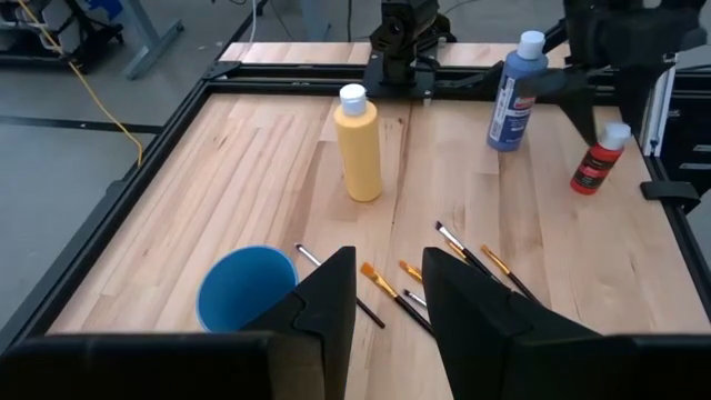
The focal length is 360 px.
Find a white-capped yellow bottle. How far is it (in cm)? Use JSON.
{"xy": [357, 111], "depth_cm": 39.0}
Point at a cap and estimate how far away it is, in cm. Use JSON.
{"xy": [618, 132], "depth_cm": 39.5}
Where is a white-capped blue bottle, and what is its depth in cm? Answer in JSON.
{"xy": [527, 60], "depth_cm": 42.9}
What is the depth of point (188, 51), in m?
2.490
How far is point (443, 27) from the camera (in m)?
0.711
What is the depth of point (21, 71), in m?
2.516
